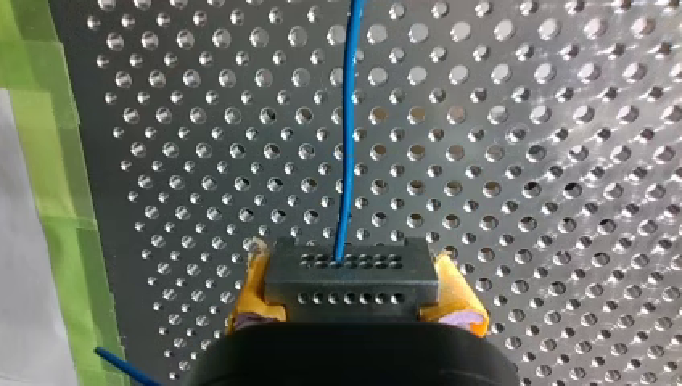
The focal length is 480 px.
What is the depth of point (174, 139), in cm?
27.6
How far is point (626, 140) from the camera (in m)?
0.24
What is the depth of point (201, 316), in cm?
32.6
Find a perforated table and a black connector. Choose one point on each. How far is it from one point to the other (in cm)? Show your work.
Perforated table: pixel (563, 161), depth ≈ 24.8 cm
Black connector: pixel (349, 275), depth ≈ 11.6 cm
Difference across the image ≈ 11.8 cm
Depth difference = 24.8 - 11.6 = 13.2 cm
Distance = sqrt(difference across the image^2 + depth difference^2) = sqrt(11.8^2 + 13.2^2) = 17.7 cm
